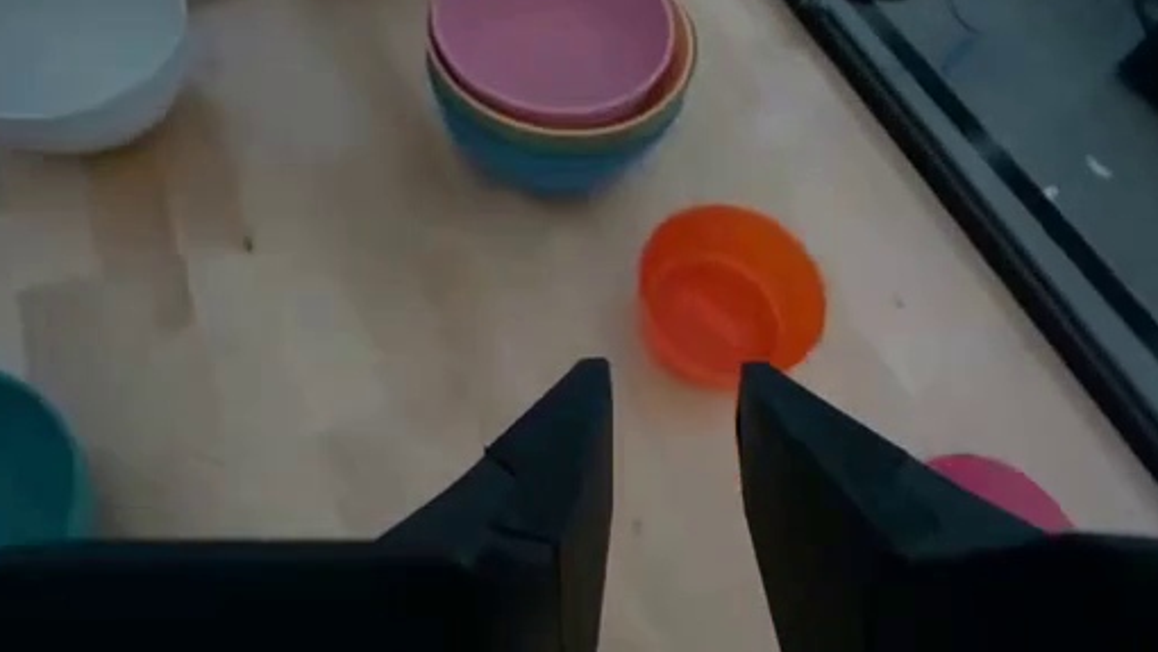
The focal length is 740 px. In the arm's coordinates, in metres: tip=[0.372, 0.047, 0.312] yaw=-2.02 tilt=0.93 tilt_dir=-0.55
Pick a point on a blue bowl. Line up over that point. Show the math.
Blue bowl: at (539, 171)
Going straight down, the gripper lands at: (534, 634)
Error right in the image: about -0.011 m
Error up in the image: about 0.249 m
Image right, in the arm's axes = (cos(yaw), sin(yaw)) = (cos(-2.02), sin(-2.02)) = (-0.434, -0.901)
Image up, in the arm's axes = (-sin(yaw), cos(yaw)) = (0.901, -0.434)
Move = error right * image right + error up * image up = -0.011 * (-0.434, -0.901) + 0.249 * (0.901, -0.434) = (0.229, -0.098) m
Target = tip + move = (0.372, 0.047) + (0.229, -0.098) = (0.601, -0.051) m
Distance to move = sqrt(0.229^2 + (-0.098)^2) = 0.249 m
Lined up to begin with (within 0.02 m)? 0.249 >= 0.02, so no
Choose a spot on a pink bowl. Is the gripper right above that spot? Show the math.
Pink bowl: at (550, 12)
Going straight down, the gripper lands at: (534, 634)
Error right in the image: about -0.011 m, ignoring height (the point only appears right of the landing spot because of the viewpoint)
Error up in the image: about 0.349 m
Image right, in the arm's axes = (cos(yaw), sin(yaw)) = (cos(-2.02), sin(-2.02)) = (-0.434, -0.901)
Image up, in the arm's axes = (-sin(yaw), cos(yaw)) = (0.901, -0.434)
Move = error right * image right + error up * image up = -0.011 * (-0.434, -0.901) + 0.349 * (0.901, -0.434) = (0.319, -0.142) m
Target = tip + move = (0.372, 0.047) + (0.319, -0.142) = (0.691, -0.095) m
Distance to move = sqrt(0.319^2 + (-0.142)^2) = 0.349 m
Lined up (within 0.02 m)? 0.349 >= 0.02, so no
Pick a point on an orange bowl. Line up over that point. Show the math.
Orange bowl: at (732, 287)
Going straight down, the gripper lands at: (534, 634)
Error right in the image: about 0.122 m
Error up in the image: about 0.211 m
Image right, in the arm's axes = (cos(yaw), sin(yaw)) = (cos(-2.02), sin(-2.02)) = (-0.434, -0.901)
Image up, in the arm's axes = (-sin(yaw), cos(yaw)) = (0.901, -0.434)
Move = error right * image right + error up * image up = 0.122 * (-0.434, -0.901) + 0.211 * (0.901, -0.434) = (0.137, -0.201) m
Target = tip + move = (0.372, 0.047) + (0.137, -0.201) = (0.509, -0.154) m
Distance to move = sqrt(0.137^2 + (-0.201)^2) = 0.243 m
Lined up to begin with (within 0.02 m)? 0.243 >= 0.02, so no
